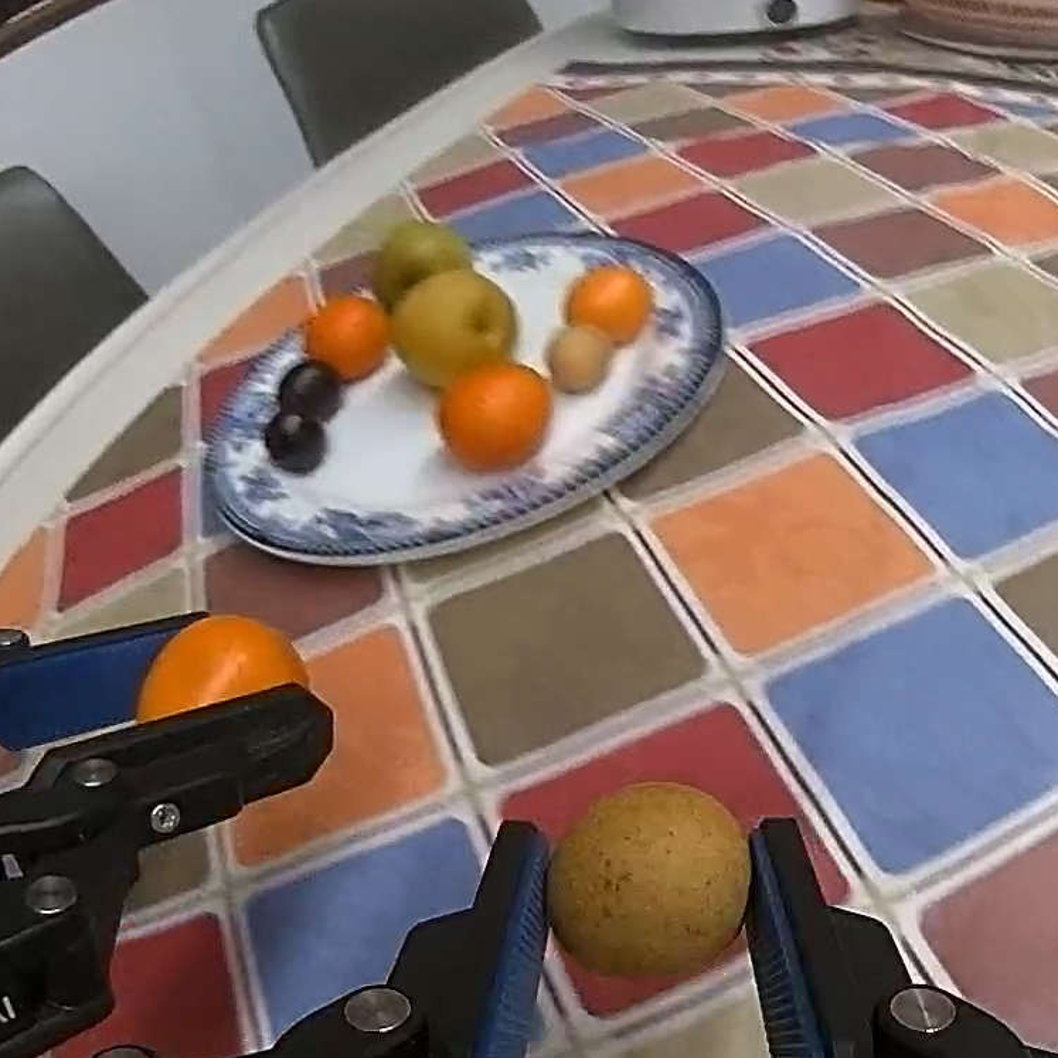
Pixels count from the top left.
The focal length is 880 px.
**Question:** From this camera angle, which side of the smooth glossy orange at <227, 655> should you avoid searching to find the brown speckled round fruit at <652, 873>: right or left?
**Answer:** Left

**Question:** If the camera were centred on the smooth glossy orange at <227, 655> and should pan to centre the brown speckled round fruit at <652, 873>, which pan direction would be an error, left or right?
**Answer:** Left

